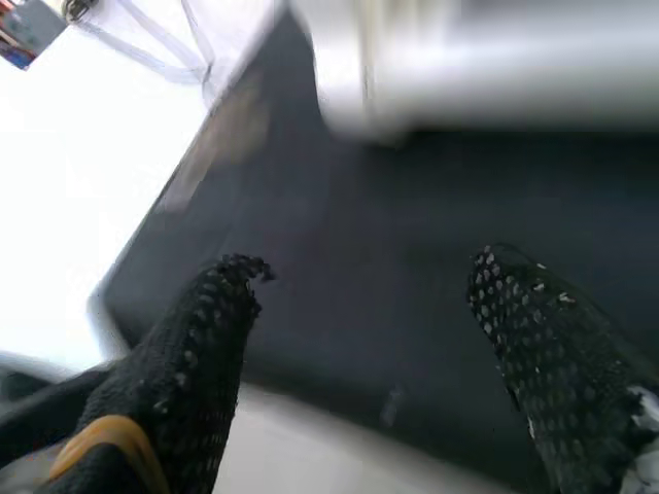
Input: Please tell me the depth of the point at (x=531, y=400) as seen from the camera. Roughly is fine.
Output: About 74 mm from the camera.
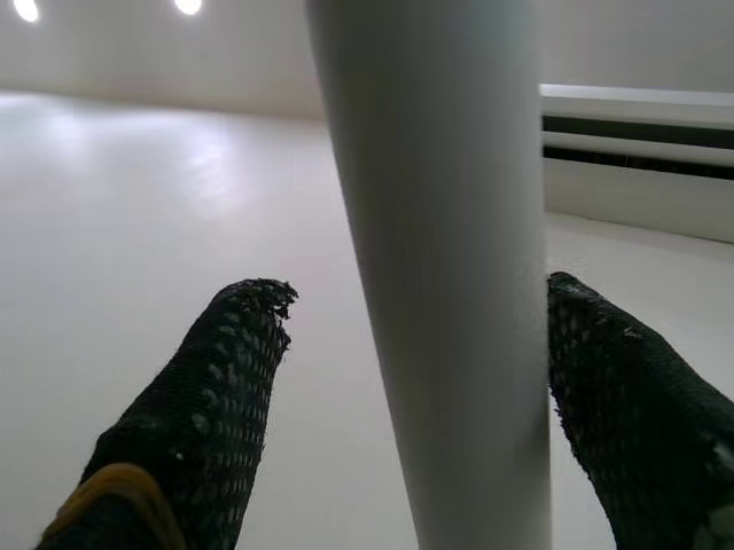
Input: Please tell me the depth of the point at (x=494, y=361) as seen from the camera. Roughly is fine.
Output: About 75 mm from the camera.
